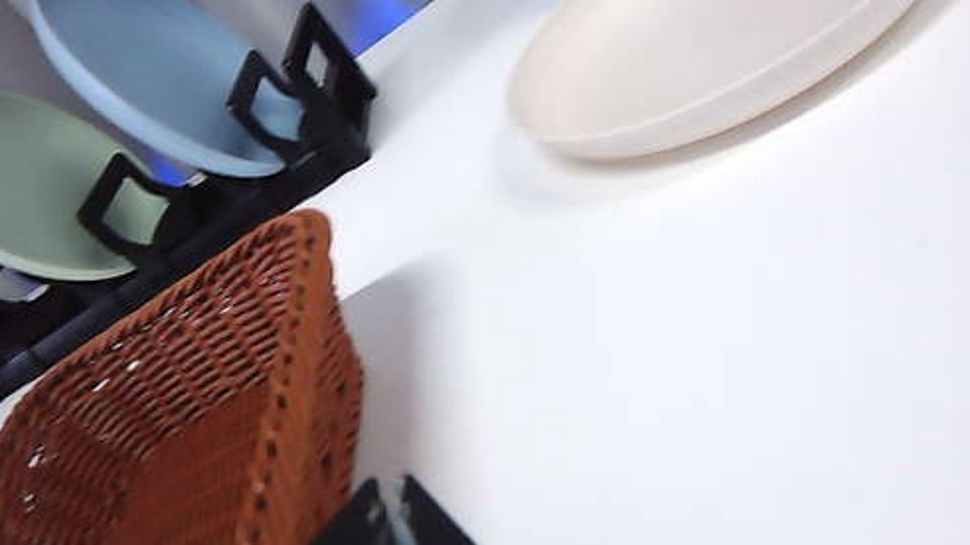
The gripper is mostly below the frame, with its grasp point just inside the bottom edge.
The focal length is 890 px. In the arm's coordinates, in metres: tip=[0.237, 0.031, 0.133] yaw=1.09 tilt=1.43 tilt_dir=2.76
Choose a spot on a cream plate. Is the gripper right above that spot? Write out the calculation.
Cream plate: at (739, 6)
Spot straight below the gripper: below the image
Error right in the image ≈ 0.131 m
Error up in the image ≈ 0.321 m
Image right, in the arm's axes = (cos(yaw), sin(yaw)) = (cos(1.09), sin(1.09)) = (0.462, 0.887)
Image up, in the arm's axes = (-sin(yaw), cos(yaw)) = (-0.887, 0.462)
Move = error right * image right + error up * image up = 0.131 * (0.462, 0.887) + 0.321 * (-0.887, 0.462) = (-0.224, 0.264) m
New position = tip + move = (0.237, 0.031) + (-0.224, 0.264) = (0.013, 0.295) m
Distance to move = sqrt((-0.224)^2 + 0.264^2) = 0.346 m
Lined up (within 0.02 m)? 0.346 >= 0.02, so no
